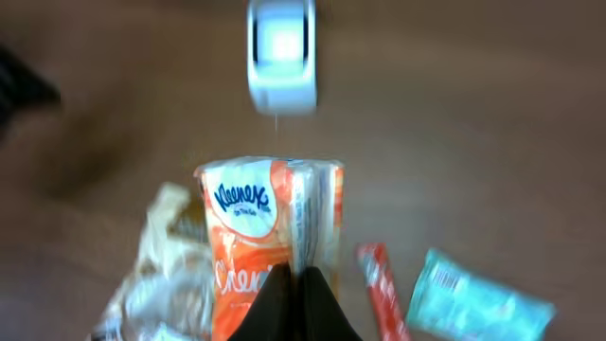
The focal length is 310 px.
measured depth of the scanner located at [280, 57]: 0.389 metres
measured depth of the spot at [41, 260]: 0.433 metres
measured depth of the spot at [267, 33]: 0.391 metres
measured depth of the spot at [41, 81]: 0.297 metres
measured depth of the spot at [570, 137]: 0.374 metres
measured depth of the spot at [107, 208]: 0.440 metres
